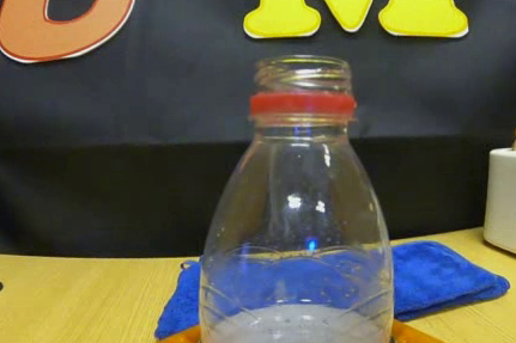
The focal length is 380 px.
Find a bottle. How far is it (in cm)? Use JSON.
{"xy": [298, 249], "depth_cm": 9.7}
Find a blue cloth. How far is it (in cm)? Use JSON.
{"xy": [437, 281], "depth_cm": 34.9}
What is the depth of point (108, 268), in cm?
44.6
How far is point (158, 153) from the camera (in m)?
0.486
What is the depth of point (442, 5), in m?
0.509
